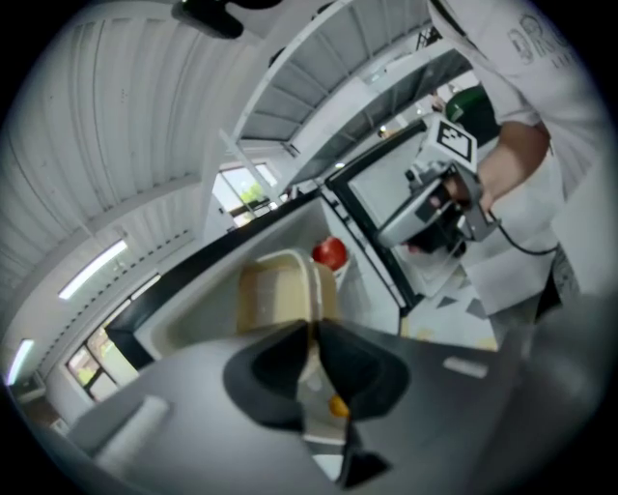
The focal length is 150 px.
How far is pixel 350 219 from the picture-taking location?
0.34m

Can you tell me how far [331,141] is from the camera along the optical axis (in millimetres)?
549

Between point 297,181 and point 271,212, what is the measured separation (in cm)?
68.6

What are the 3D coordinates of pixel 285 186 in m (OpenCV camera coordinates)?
(-0.125, -0.314, 0.696)

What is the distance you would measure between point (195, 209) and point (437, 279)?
3.52 metres

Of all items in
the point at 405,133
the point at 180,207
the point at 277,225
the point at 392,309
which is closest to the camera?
the point at 277,225

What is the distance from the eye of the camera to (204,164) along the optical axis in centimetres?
164.7

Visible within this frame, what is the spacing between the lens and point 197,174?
177.5 centimetres

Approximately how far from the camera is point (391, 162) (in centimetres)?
31.2

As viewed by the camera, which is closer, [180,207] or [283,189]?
[283,189]

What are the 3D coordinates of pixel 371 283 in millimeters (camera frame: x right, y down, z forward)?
(175, 102, 393)

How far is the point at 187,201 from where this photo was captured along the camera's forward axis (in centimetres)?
215.9

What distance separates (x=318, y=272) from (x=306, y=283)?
16 mm

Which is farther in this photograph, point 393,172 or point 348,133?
point 348,133

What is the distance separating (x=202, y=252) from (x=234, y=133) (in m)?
0.90

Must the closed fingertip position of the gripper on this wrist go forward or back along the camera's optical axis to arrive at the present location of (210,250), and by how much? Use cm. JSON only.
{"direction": "forward", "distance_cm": 2.6}

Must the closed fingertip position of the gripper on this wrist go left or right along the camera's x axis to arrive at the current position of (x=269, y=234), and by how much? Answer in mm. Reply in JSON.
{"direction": "left", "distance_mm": 65}

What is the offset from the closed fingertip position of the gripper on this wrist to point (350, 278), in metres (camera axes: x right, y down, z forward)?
(0.108, 0.036, 0.302)

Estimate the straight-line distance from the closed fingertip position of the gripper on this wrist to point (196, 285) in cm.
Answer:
11.8

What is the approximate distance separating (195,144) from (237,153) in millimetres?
1450

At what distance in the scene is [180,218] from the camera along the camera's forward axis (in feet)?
7.74

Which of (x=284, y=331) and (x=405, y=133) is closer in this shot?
(x=284, y=331)

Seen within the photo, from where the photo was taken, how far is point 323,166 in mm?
947

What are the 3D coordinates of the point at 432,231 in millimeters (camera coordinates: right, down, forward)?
(169, -23, 167)

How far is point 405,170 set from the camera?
0.32 meters

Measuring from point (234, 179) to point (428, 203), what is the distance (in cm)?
527.2

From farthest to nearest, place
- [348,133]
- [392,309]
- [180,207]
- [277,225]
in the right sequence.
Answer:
[180,207], [348,133], [392,309], [277,225]
